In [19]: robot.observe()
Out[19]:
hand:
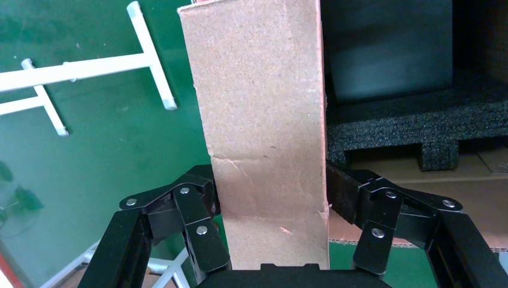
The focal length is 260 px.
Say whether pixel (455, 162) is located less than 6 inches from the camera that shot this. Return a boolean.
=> false
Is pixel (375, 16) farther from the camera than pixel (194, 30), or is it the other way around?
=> pixel (375, 16)
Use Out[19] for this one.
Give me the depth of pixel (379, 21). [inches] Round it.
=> about 15 inches
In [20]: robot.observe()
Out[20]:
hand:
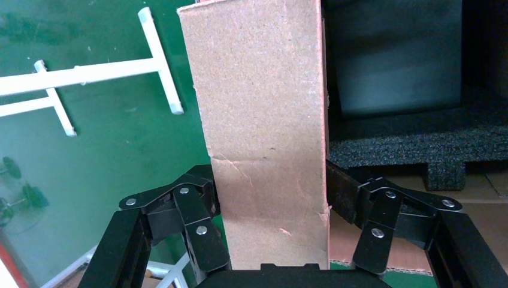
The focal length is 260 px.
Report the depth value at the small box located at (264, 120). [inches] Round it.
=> about 5 inches
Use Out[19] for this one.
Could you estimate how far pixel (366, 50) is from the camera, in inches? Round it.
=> about 16 inches
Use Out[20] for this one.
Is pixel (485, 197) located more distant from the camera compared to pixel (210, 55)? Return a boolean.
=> true
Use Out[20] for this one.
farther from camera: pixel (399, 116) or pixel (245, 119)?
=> pixel (399, 116)
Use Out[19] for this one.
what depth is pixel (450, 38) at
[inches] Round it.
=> about 14 inches
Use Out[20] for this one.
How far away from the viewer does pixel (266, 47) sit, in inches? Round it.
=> about 4 inches
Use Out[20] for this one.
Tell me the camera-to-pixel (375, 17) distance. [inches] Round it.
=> about 15 inches
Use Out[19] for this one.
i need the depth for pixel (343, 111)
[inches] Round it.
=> about 16 inches
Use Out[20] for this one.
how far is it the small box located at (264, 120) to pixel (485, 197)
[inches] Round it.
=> about 14 inches
